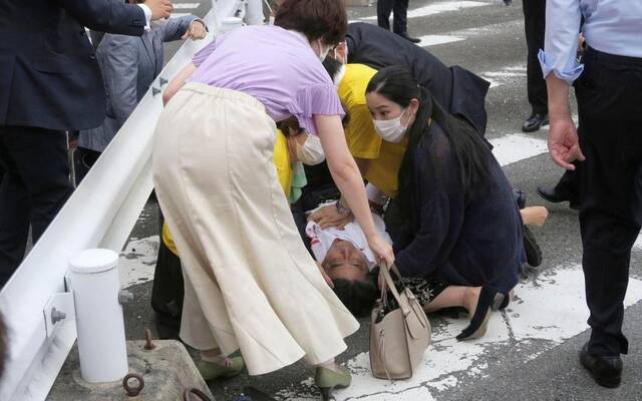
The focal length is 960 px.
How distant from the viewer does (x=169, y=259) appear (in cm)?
384

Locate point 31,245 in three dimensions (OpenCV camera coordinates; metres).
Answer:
(-1.45, 0.22, 4.77)

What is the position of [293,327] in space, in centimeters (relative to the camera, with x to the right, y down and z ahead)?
(-10, 44, 333)

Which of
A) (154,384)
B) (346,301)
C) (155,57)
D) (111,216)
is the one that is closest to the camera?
(154,384)

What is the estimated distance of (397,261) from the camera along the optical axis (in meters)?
4.00

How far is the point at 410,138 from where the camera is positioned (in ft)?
13.0

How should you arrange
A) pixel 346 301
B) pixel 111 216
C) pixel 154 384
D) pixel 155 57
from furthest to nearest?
pixel 155 57, pixel 346 301, pixel 111 216, pixel 154 384

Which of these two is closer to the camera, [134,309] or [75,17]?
[75,17]

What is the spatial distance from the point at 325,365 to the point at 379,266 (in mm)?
479

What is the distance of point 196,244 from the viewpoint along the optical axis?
130 inches

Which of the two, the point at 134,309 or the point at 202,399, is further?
the point at 134,309

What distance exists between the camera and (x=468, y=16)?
11148 millimetres

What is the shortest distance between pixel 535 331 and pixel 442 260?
1.59ft

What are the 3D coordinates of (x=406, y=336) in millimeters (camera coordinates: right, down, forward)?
(320, 508, 3570)

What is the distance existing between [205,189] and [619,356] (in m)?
1.65

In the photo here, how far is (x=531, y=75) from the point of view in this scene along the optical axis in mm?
6520

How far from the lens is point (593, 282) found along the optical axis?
3.49 meters

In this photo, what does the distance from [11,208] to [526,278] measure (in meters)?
2.33

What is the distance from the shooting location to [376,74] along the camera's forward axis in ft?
13.2

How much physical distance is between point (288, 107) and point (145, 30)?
2.78 ft

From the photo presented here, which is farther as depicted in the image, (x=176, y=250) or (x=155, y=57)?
(x=155, y=57)

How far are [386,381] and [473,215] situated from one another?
84 centimetres

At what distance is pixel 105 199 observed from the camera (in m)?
3.42
